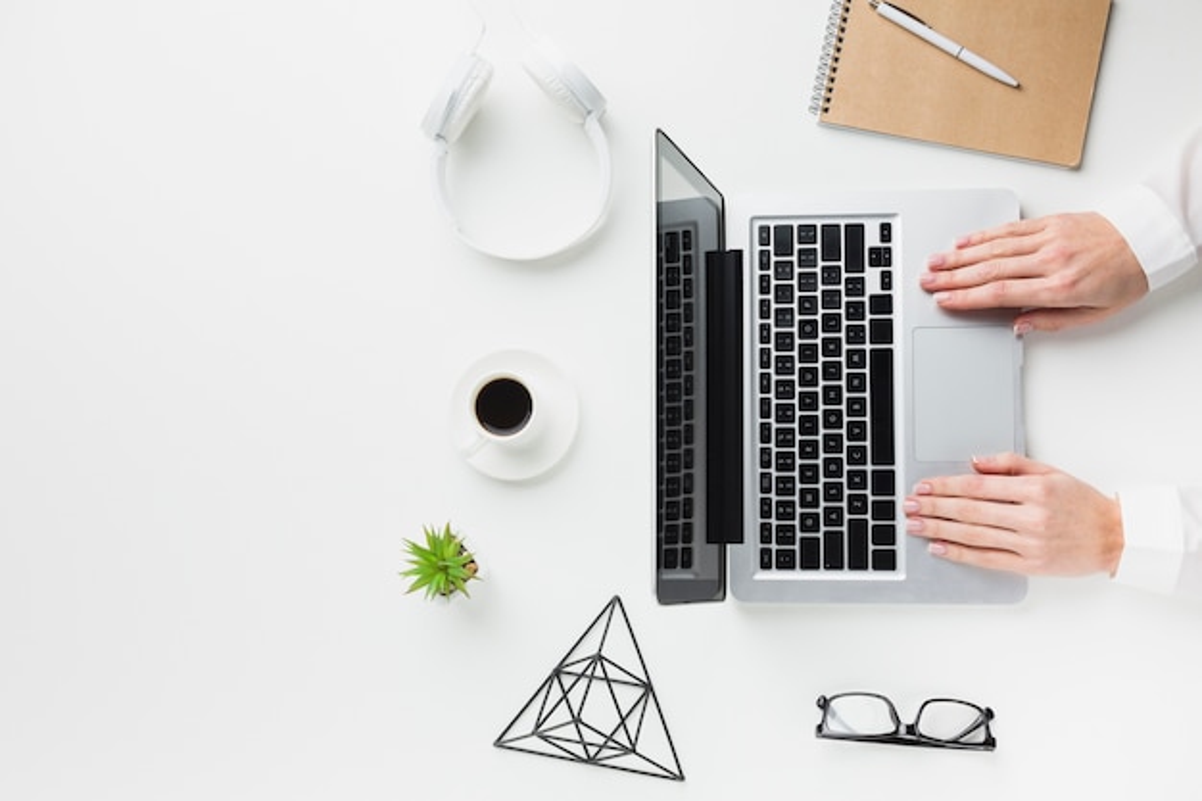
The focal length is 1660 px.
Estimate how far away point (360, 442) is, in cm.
140.8
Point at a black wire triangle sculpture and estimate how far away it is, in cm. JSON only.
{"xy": [598, 705], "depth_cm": 136.3}
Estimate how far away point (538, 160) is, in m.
1.387
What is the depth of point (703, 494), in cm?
123.8
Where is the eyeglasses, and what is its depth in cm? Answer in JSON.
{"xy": [895, 732], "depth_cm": 131.1}
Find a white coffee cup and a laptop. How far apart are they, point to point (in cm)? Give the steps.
White coffee cup: pixel (513, 415), depth ≈ 134.3 cm
Laptop: pixel (815, 392), depth ≈ 132.2 cm
Gap across the image ≈ 24.2 cm
Depth gap = 134.3 − 132.2 = 2.1 cm
Total distance = √(gap across the image² + depth gap²) = √(24.2² + 2.1²) = 24.3 cm
